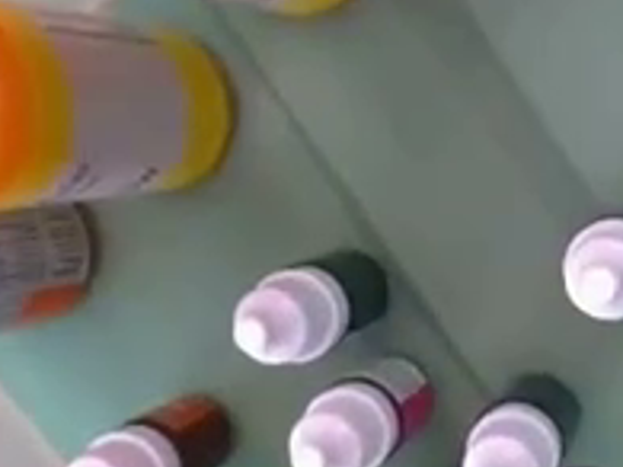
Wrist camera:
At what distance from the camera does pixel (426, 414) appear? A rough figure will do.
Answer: 225 millimeters
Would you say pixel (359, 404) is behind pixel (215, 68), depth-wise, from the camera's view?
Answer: no
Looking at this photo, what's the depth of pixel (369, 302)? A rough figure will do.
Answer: 219 millimeters
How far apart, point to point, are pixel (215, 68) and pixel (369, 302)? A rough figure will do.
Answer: 62 millimeters
